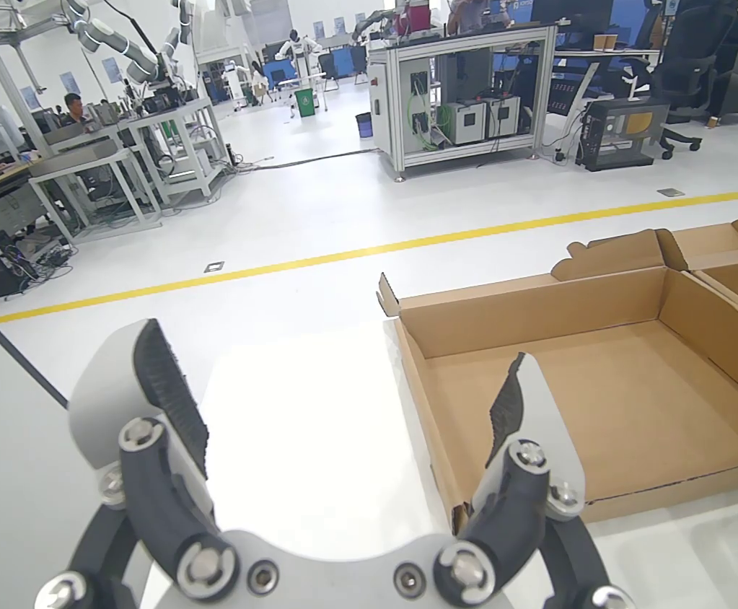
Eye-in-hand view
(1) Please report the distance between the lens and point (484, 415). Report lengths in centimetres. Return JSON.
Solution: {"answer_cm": 34.5}
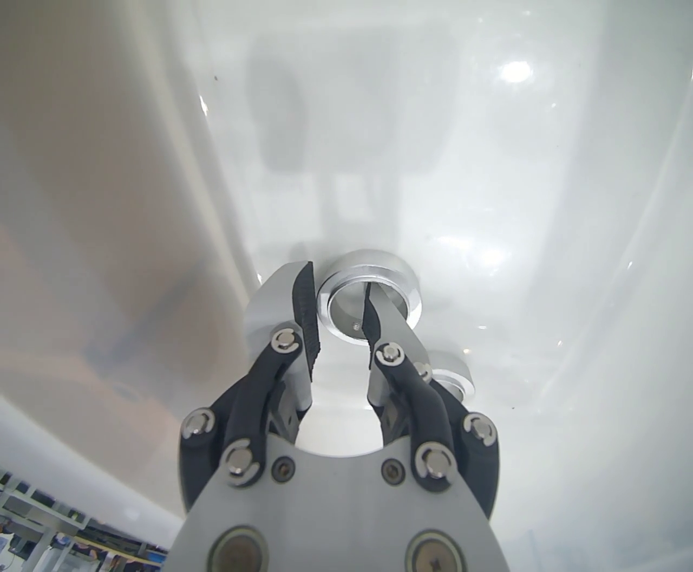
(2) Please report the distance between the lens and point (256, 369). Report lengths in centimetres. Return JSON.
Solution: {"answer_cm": 8.2}
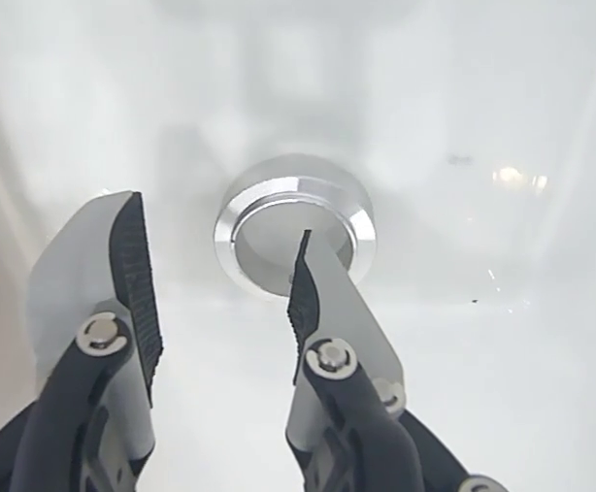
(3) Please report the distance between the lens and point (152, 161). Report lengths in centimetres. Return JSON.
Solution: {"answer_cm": 14.2}
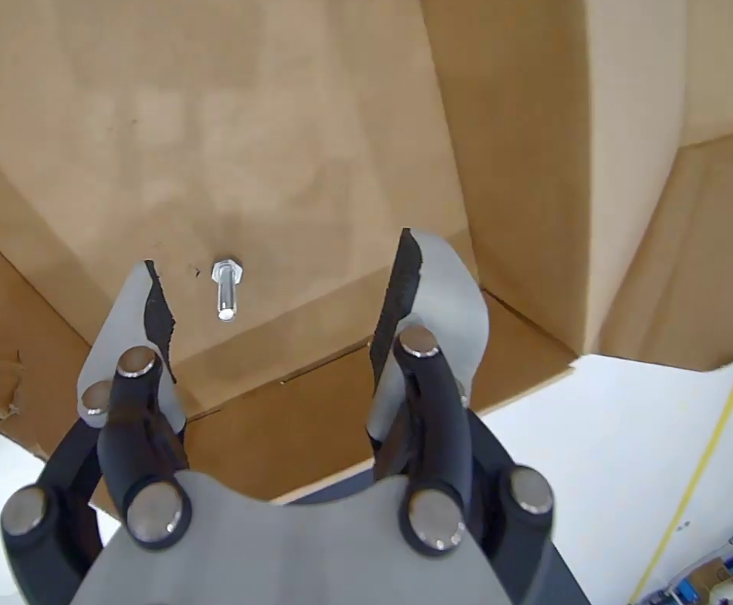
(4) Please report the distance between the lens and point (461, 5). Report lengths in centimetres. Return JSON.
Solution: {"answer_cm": 12.1}
